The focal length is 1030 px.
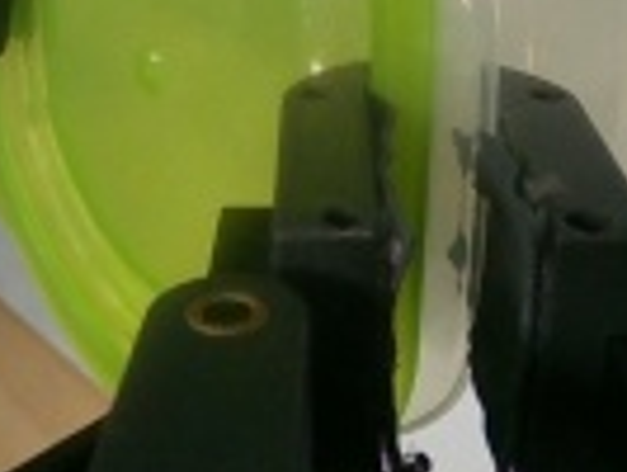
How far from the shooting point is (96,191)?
0.164 metres

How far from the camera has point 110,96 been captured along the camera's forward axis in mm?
159

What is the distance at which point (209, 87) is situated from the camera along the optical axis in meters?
0.140

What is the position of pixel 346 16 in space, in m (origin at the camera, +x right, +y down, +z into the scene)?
(0.004, -0.025, 0.113)

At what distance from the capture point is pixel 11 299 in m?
0.290

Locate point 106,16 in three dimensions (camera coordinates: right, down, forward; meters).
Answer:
(-0.032, -0.034, 0.157)

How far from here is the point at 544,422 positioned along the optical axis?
7.9cm

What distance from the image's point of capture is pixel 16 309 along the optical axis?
28.7cm

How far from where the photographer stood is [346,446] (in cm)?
7.7

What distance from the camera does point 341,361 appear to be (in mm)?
76

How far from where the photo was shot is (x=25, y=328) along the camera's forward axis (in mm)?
303
